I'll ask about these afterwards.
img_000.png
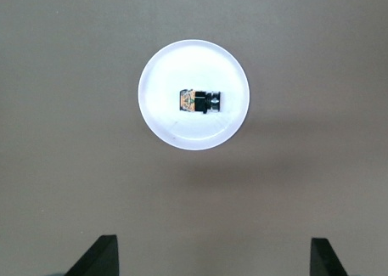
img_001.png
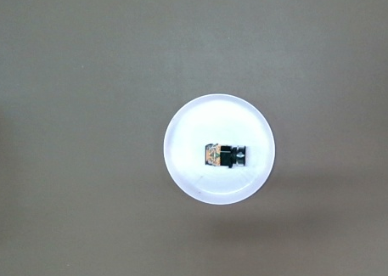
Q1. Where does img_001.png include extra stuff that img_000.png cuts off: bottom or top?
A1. top

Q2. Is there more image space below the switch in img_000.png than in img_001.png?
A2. yes

